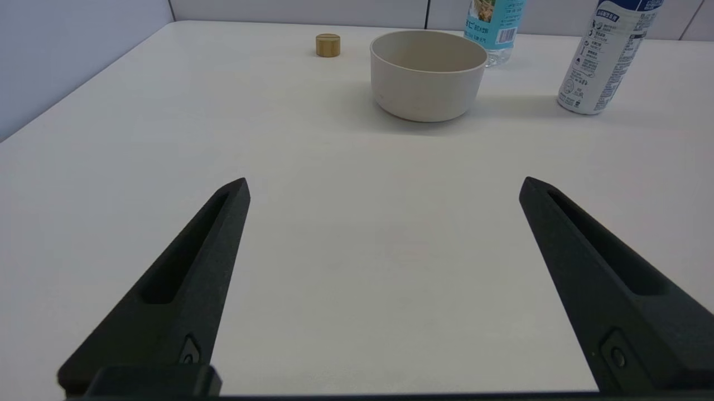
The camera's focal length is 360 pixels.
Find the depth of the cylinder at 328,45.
46.3 cm
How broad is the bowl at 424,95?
10.3 cm
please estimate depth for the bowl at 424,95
32.3 cm
